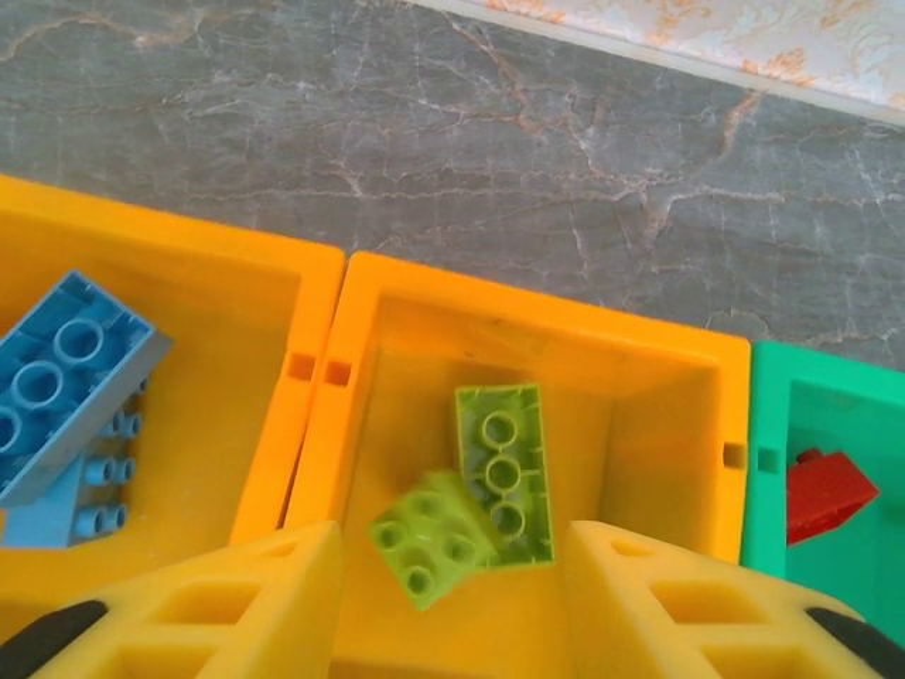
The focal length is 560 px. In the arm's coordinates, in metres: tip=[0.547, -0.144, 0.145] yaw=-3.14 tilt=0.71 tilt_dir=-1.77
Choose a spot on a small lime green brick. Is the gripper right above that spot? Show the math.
Small lime green brick: pixel (434, 538)
Where the gripper would land: (410, 514)
Gap right in the picture: about 0.008 m
Gap up in the picture: about -0.007 m
Picture right, in the arm's axes = (cos(yaw), sin(yaw)) = (cos(-3.14), sin(-3.14)) = (-1.000, -0.002)
Picture up, in the arm's axes = (-sin(yaw), cos(yaw)) = (0.002, -1.000)
Move = gap right * picture right + gap up * picture up = 0.008 * (-1.000, -0.002) + (-0.007) * (0.002, -1.000) = (-0.008, 0.007) m
Target = tip + move = (0.547, -0.144) + (-0.008, 0.007) = (0.539, -0.137) m
Distance to move = sqrt((-0.008)^2 + 0.007^2) = 0.011 m
Lined up (within 0.02 m)? 0.011 < 0.02, so yes
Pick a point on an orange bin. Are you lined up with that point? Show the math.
Orange bin: pixel (645, 396)
Where the gripper would land: (410, 514)
Gap right in the picture: about 0.084 m
Gap up in the picture: about 0.039 m
Picture right, in the arm's axes = (cos(yaw), sin(yaw)) = (cos(-3.14), sin(-3.14)) = (-1.000, -0.002)
Picture up, in the arm's axes = (-sin(yaw), cos(yaw)) = (0.002, -1.000)
Move = gap right * picture right + gap up * picture up = 0.084 * (-1.000, -0.002) + 0.039 * (0.002, -1.000) = (-0.084, -0.039) m
Target = tip + move = (0.547, -0.144) + (-0.084, -0.039) = (0.463, -0.183) m
Distance to move = sqrt((-0.084)^2 + (-0.039)^2) = 0.093 m
Lined up (within 0.02 m)? 0.093 >= 0.02, so no
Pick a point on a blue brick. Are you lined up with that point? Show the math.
Blue brick: pixel (82, 352)
Where the gripper would land: (410, 514)
Gap right in the picture: about -0.099 m
Gap up in the picture: about 0.047 m
Picture right, in the arm's axes = (cos(yaw), sin(yaw)) = (cos(-3.14), sin(-3.14)) = (-1.000, -0.002)
Picture up, in the arm's axes = (-sin(yaw), cos(yaw)) = (0.002, -1.000)
Move = gap right * picture right + gap up * picture up = -0.099 * (-1.000, -0.002) + 0.047 * (0.002, -1.000) = (0.099, -0.047) m
Target = tip + move = (0.547, -0.144) + (0.099, -0.047) = (0.646, -0.191) m
Distance to move = sqrt(0.099^2 + (-0.047)^2) = 0.110 m
Lined up (within 0.02 m)? 0.110 >= 0.02, so no
